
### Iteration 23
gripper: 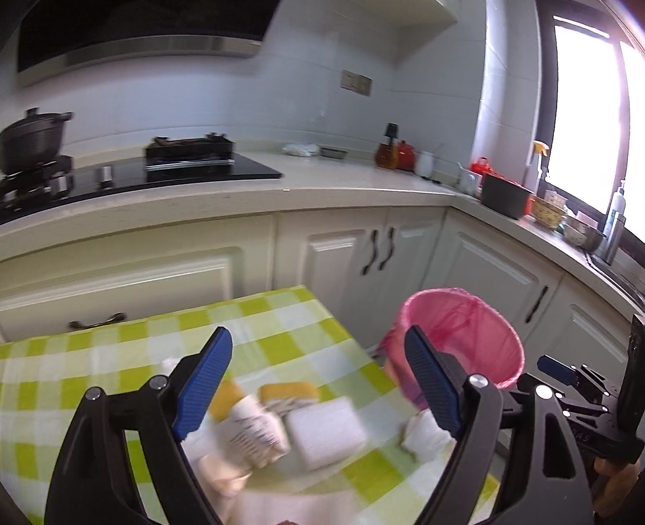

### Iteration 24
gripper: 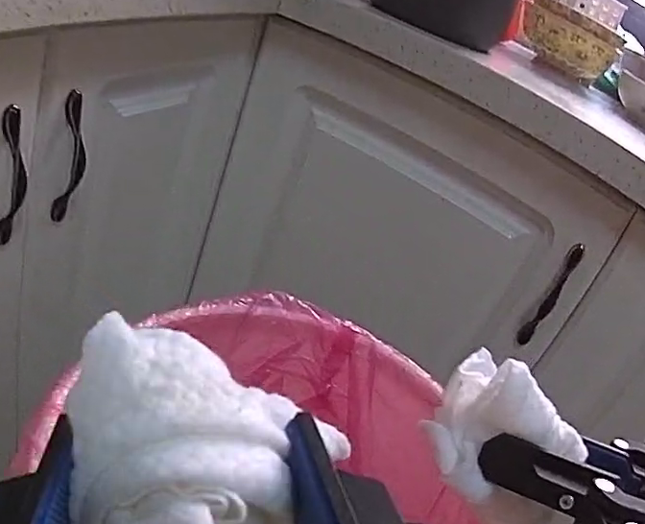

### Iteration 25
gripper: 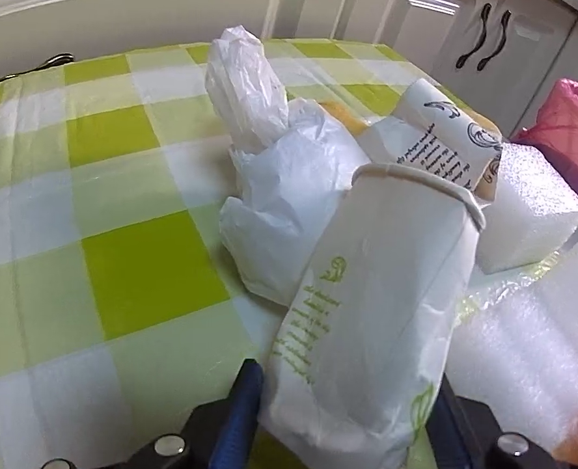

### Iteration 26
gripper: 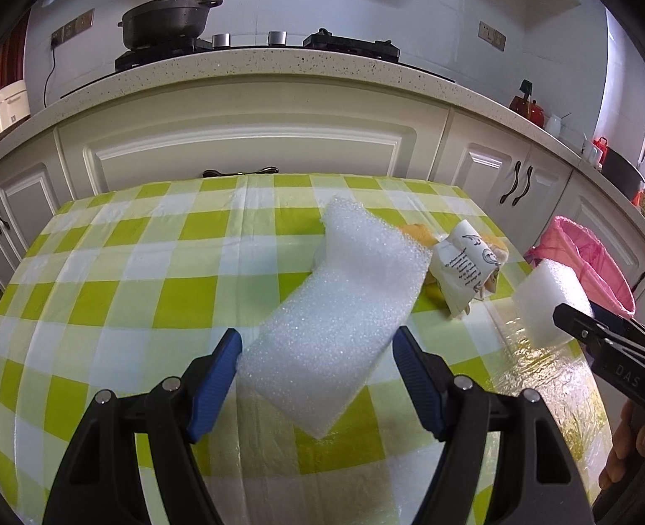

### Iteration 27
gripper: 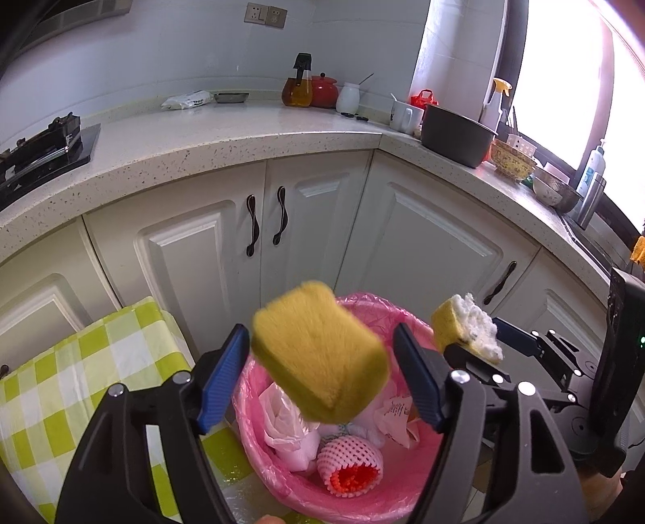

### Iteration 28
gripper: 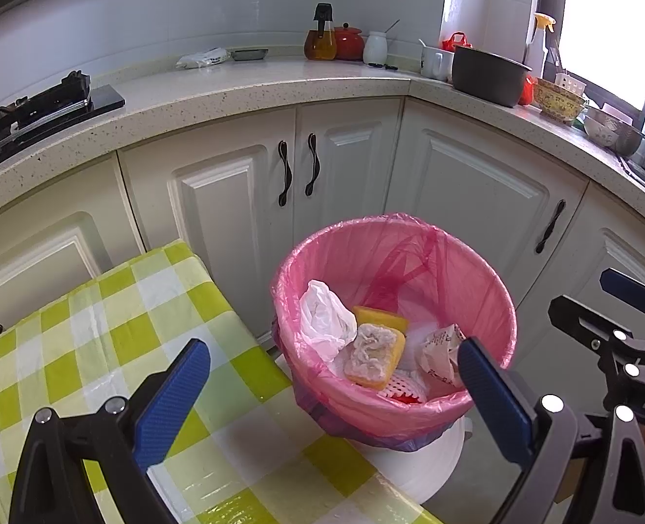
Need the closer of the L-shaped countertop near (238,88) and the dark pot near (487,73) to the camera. The L-shaped countertop
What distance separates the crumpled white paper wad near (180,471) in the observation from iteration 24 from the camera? 9.7 centimetres
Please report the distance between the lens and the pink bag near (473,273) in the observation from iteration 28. 31.9 centimetres
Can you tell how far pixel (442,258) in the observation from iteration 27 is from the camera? 53.8 centimetres
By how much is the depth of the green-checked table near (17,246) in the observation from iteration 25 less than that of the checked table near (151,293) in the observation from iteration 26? 3.8 centimetres
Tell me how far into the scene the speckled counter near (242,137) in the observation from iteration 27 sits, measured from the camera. 28.5 centimetres
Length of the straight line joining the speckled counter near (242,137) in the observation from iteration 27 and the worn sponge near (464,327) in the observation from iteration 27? 32.4 centimetres
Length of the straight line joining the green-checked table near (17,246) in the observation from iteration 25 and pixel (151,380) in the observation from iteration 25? 9.9 centimetres
